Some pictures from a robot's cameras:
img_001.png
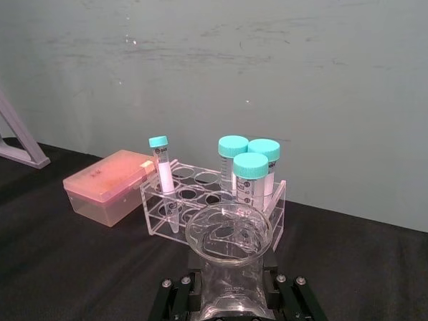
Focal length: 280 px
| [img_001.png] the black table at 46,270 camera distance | 32cm |
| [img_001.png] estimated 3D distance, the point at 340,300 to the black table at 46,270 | 32cm |
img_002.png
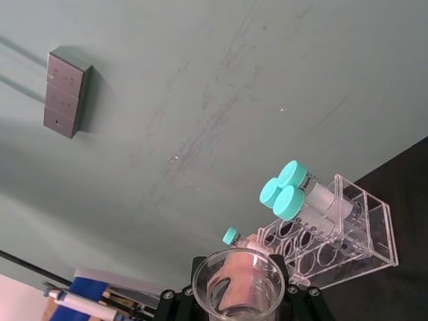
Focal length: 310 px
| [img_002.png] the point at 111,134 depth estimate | 90cm |
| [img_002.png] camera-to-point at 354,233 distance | 30cm |
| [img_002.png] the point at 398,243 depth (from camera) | 31cm |
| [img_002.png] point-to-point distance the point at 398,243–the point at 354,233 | 5cm |
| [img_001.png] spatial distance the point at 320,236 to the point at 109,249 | 26cm |
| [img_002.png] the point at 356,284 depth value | 33cm |
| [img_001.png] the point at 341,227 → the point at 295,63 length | 37cm |
